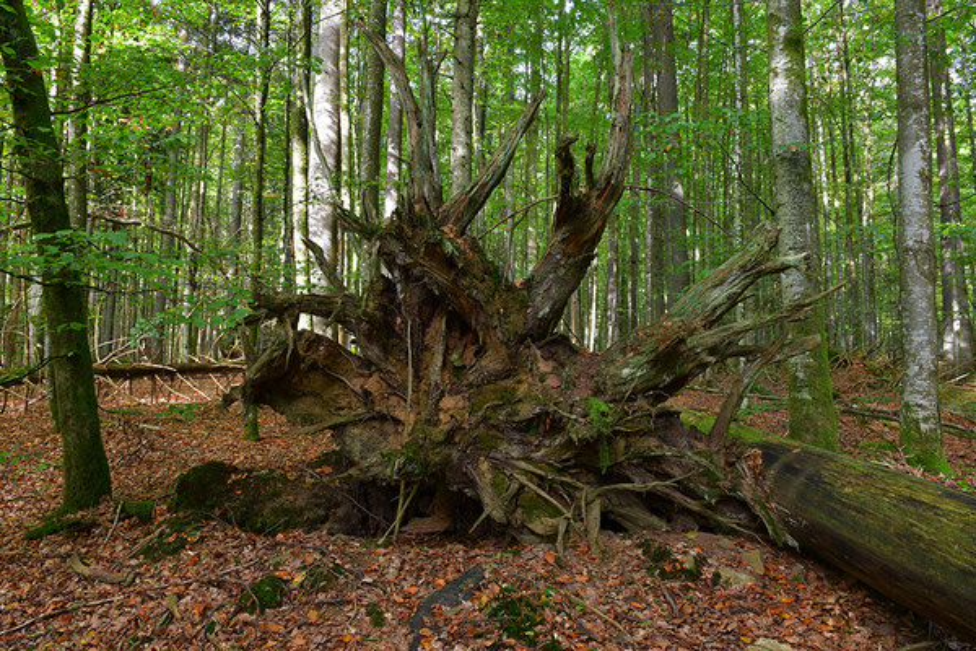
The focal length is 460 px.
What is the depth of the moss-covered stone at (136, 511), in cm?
446.1
